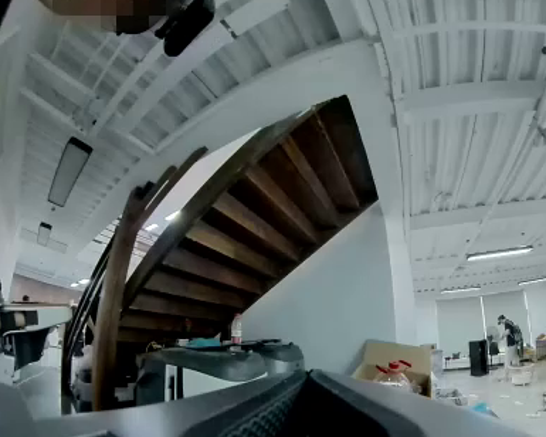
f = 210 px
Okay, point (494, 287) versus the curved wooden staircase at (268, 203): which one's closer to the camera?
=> The curved wooden staircase at (268, 203).
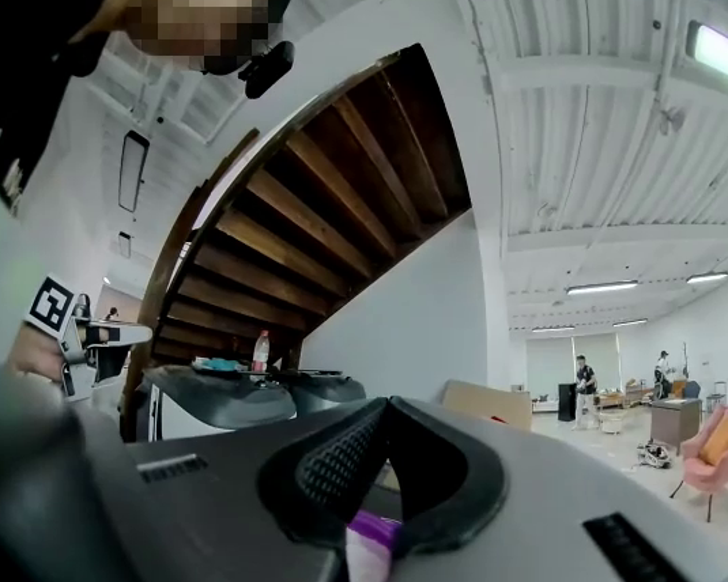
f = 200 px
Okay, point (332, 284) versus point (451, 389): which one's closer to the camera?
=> Point (451, 389).
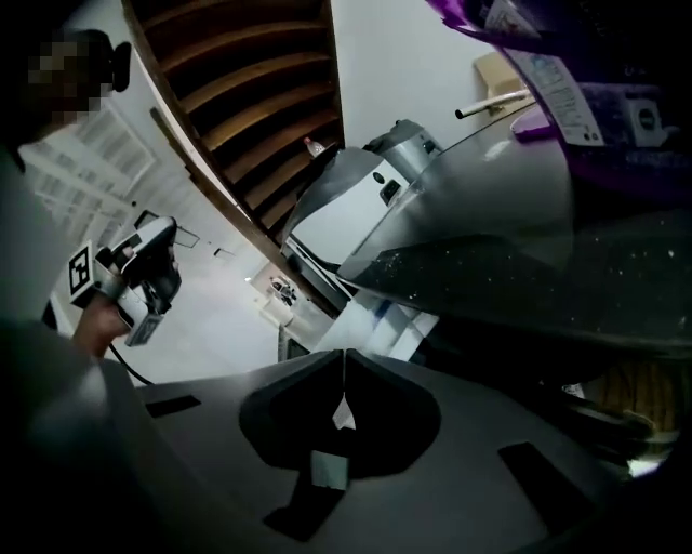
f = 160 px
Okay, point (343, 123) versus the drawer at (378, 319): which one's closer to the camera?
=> The drawer at (378, 319).
